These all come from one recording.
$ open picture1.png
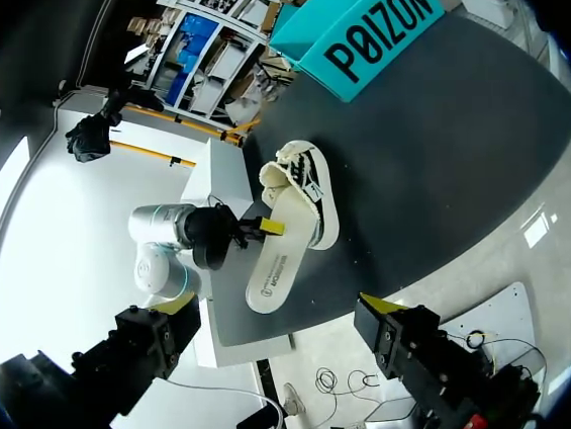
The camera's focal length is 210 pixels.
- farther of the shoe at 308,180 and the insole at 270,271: The shoe.
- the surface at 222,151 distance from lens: 714 millimeters.
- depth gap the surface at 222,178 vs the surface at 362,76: 258 millimeters.
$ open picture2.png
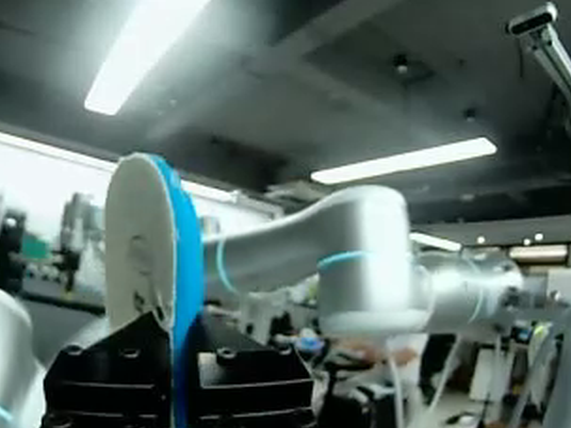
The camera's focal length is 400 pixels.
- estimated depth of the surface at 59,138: 3843 millimeters.
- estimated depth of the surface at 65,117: 3907 millimeters.
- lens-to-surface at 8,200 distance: 3601 millimeters.
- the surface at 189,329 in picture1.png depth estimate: 92 millimeters.
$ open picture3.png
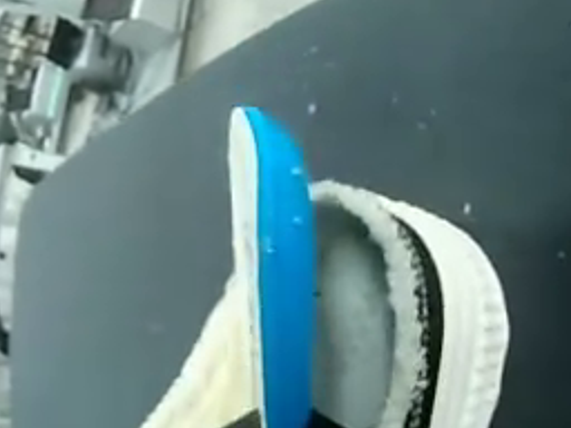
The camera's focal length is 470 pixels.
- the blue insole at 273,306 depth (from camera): 87 millimeters.
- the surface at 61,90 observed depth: 2761 millimeters.
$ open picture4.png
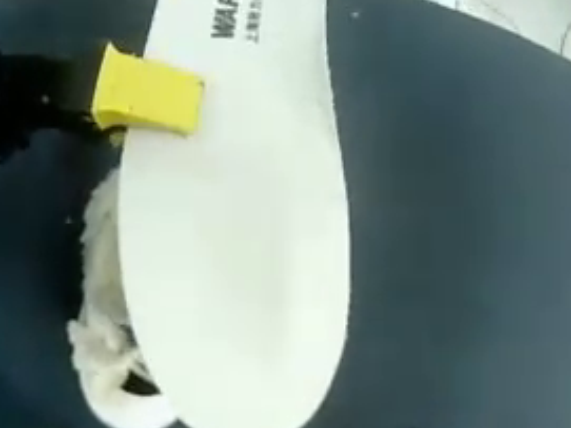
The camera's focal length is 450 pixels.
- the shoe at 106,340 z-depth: 237 millimeters.
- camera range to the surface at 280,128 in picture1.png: 620 millimeters.
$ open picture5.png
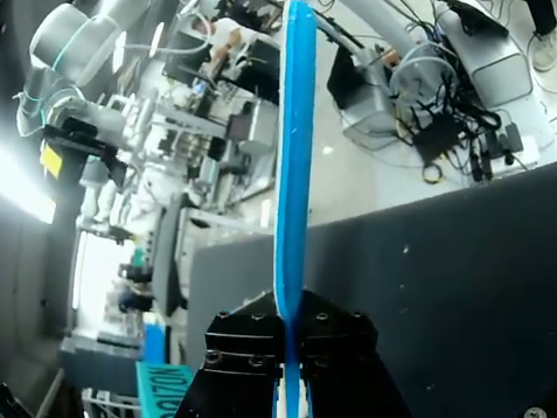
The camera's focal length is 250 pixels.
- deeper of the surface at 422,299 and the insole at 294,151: The surface at 422,299.
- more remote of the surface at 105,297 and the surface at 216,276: The surface at 105,297.
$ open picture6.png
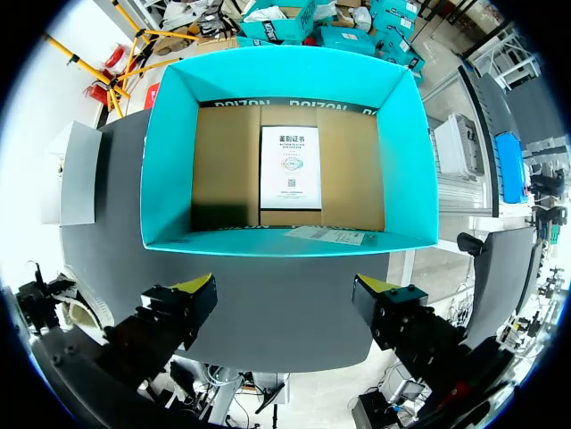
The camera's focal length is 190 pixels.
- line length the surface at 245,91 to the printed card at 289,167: 174 millimeters.
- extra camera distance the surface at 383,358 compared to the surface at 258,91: 800 millimeters.
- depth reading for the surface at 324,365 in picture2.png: 2184 millimeters.
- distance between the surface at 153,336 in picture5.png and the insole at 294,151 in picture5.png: 1600 millimeters.
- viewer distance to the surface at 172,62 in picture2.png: 3109 millimeters.
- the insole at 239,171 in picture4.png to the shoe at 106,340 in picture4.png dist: 147 millimeters.
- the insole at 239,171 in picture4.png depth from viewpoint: 157 millimeters.
